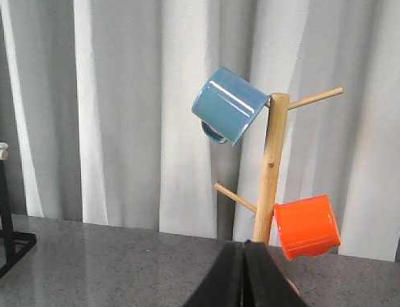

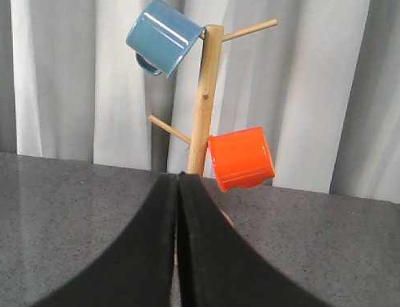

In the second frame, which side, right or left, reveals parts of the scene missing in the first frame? right
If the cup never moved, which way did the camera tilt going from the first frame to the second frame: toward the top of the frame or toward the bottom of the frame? toward the bottom of the frame
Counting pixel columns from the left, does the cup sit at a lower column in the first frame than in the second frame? no
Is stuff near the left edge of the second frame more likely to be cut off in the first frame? no
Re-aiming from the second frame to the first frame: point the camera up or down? up
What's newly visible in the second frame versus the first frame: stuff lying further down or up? down
